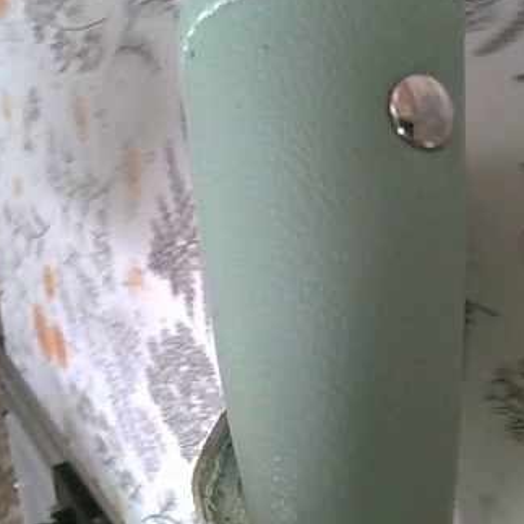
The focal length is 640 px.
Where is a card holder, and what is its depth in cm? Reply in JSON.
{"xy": [326, 315], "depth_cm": 5.3}
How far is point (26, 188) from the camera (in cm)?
37.1
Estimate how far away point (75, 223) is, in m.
0.30
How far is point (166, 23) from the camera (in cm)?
19.1
